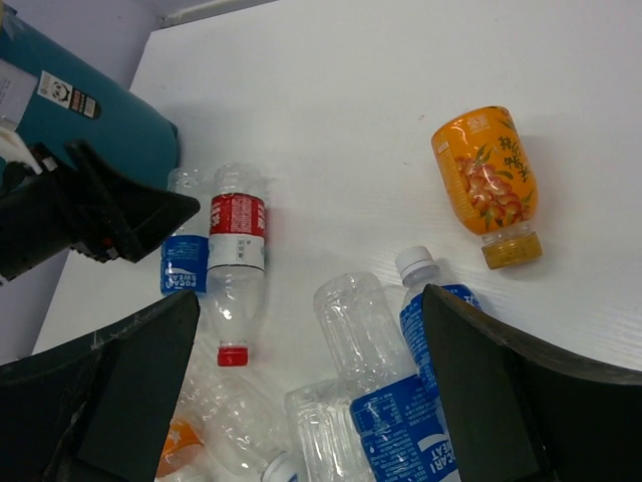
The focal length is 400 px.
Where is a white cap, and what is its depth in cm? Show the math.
Position in the image: (415, 258)
Edges: (397, 267), (429, 253)
Apparent size = √((429 − 397)² + (267 − 253)²) = 35 px
Actual size ≈ 2.8 cm
Depth = focal length × actual size / apparent size = 400 × 2.8 / 35 = 32.0 cm
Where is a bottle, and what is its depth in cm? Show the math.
Position in the image: (237, 215)
Edges: (234, 366), (237, 164)
Apparent size = √((237 − 234)² + (366 − 164)²) = 202 px
Actual size ≈ 22.2 cm
Depth = focal length × actual size / apparent size = 400 × 22.2 / 202 = 44.0 cm
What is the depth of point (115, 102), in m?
0.509
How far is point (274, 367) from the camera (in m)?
0.416
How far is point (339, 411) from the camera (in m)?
0.330
